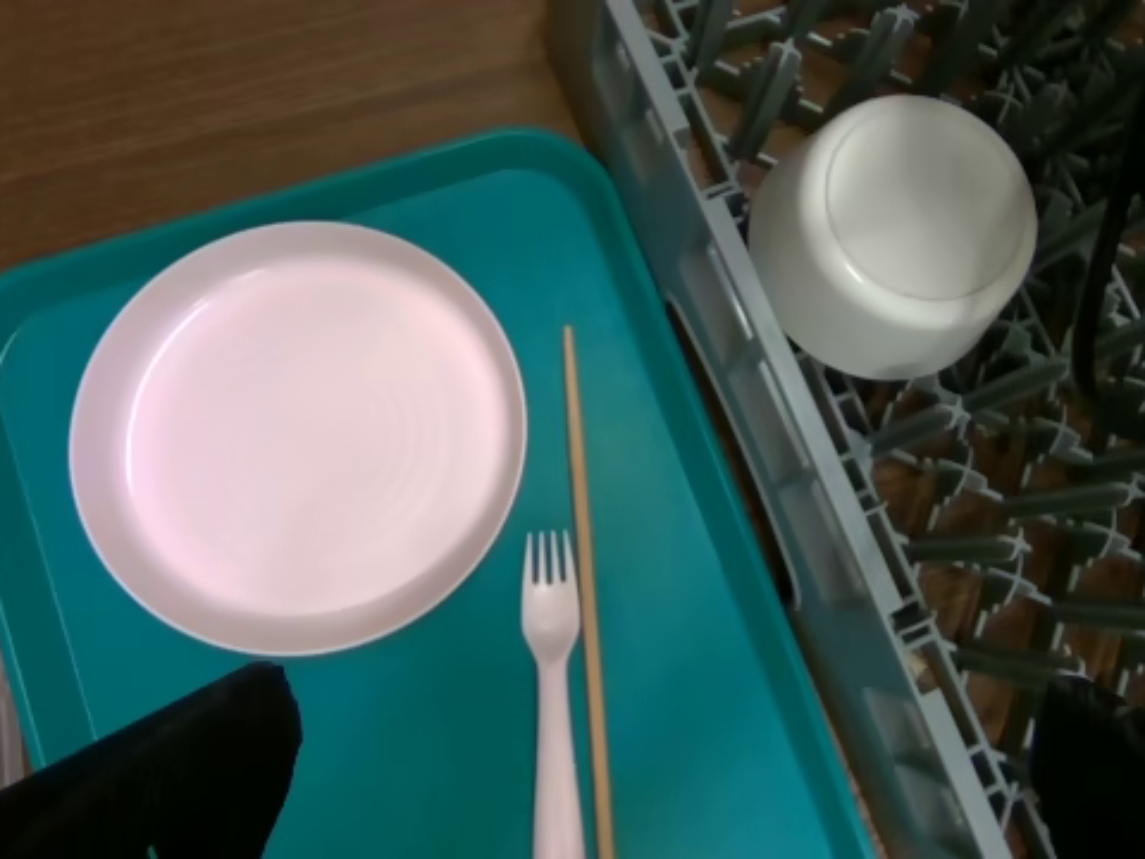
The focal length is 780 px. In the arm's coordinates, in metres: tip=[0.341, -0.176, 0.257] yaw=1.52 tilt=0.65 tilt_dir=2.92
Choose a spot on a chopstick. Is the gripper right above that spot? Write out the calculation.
Chopstick: at (588, 573)
Going straight down, the gripper lands at: (589, 613)
Error right in the image ≈ -0.001 m
Error up in the image ≈ 0.017 m
Image right, in the arm's axes = (cos(yaw), sin(yaw)) = (cos(1.52), sin(1.52)) = (0.051, 0.999)
Image up, in the arm's axes = (-sin(yaw), cos(yaw)) = (-0.999, 0.051)
Move = error right * image right + error up * image up = -0.001 * (0.051, 0.999) + 0.017 * (-0.999, 0.051) = (-0.017, 0.000) m
Target = tip + move = (0.341, -0.176) + (-0.017, 0.000) = (0.324, -0.176) m
Distance to move = sqrt((-0.017)^2 + 0.000^2) = 0.017 m
Lined up (within 0.02 m)? 0.017 < 0.02, so yes
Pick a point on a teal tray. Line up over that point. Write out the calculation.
Teal tray: at (380, 740)
Going straight down, the gripper lands at: (589, 613)
Error right in the image ≈ -0.086 m
Error up in the image ≈ -0.054 m
Image right, in the arm's axes = (cos(yaw), sin(yaw)) = (cos(1.52), sin(1.52)) = (0.051, 0.999)
Image up, in the arm's axes = (-sin(yaw), cos(yaw)) = (-0.999, 0.051)
Move = error right * image right + error up * image up = -0.086 * (0.051, 0.999) + (-0.054) * (-0.999, 0.051) = (0.050, -0.089) m
Target = tip + move = (0.341, -0.176) + (0.050, -0.089) = (0.391, -0.265) m
Distance to move = sqrt(0.050^2 + (-0.089)^2) = 0.102 m
Lined up already (within 0.02 m)? 0.102 >= 0.02, so no
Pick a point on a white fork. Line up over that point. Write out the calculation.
White fork: at (552, 693)
Going straight down, the gripper lands at: (589, 613)
Error right in the image ≈ -0.014 m
Error up in the image ≈ -0.034 m
Image right, in the arm's axes = (cos(yaw), sin(yaw)) = (cos(1.52), sin(1.52)) = (0.051, 0.999)
Image up, in the arm's axes = (-sin(yaw), cos(yaw)) = (-0.999, 0.051)
Move = error right * image right + error up * image up = -0.014 * (0.051, 0.999) + (-0.034) * (-0.999, 0.051) = (0.033, -0.016) m
Target = tip + move = (0.341, -0.176) + (0.033, -0.016) = (0.374, -0.192) m
Distance to move = sqrt(0.033^2 + (-0.016)^2) = 0.037 m
Lined up already (within 0.02 m)? 0.037 >= 0.02, so no
